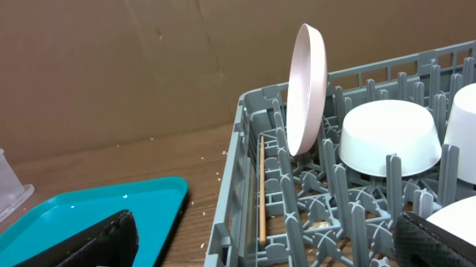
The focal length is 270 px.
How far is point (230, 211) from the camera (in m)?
0.253
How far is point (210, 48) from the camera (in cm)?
57.0
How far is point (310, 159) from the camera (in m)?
0.397
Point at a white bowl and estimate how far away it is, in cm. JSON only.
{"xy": [388, 126], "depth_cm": 29.5}
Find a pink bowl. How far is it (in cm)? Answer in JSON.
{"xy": [312, 63], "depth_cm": 30.0}
